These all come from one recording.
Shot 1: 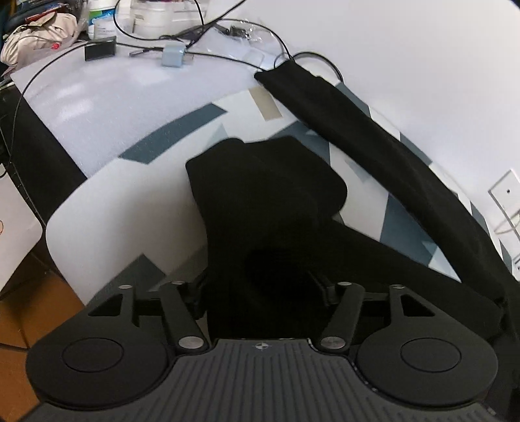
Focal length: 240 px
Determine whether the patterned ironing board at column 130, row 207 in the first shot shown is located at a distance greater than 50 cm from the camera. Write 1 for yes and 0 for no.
0
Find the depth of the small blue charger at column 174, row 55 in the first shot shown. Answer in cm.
About 30.1 cm.
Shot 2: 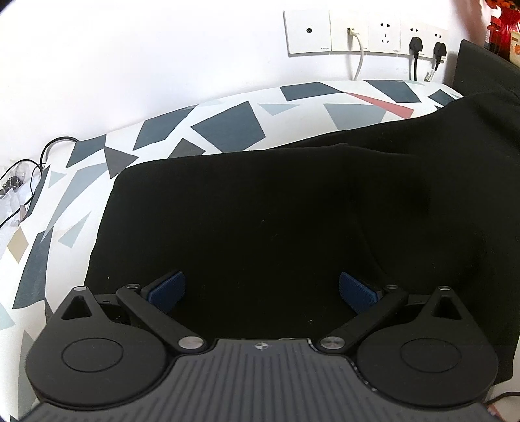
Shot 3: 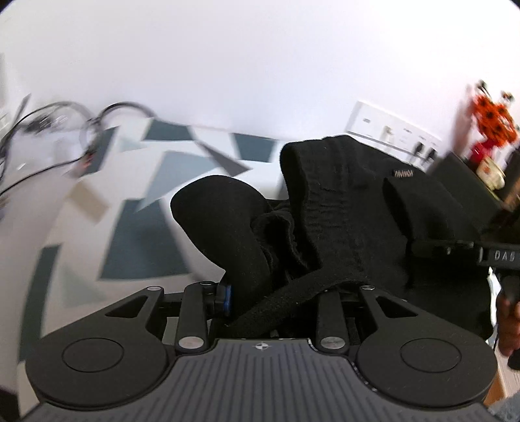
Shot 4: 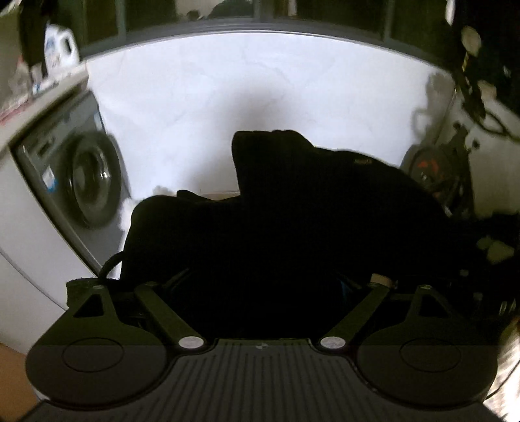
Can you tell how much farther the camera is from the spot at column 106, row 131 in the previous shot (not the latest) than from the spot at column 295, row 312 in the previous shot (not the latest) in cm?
About 31.0 cm.
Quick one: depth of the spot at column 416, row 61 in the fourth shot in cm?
About 92.6 cm.
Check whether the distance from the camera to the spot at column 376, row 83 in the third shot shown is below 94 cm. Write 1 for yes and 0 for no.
1
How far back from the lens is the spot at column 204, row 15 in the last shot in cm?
About 81.0 cm.
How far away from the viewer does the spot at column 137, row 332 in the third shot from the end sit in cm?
About 6.1 cm.
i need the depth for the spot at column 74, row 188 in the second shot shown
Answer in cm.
About 31.7 cm.
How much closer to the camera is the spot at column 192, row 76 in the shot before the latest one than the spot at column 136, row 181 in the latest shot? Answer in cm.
88.3 cm.
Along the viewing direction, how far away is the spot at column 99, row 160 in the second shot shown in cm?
About 35.0 cm.
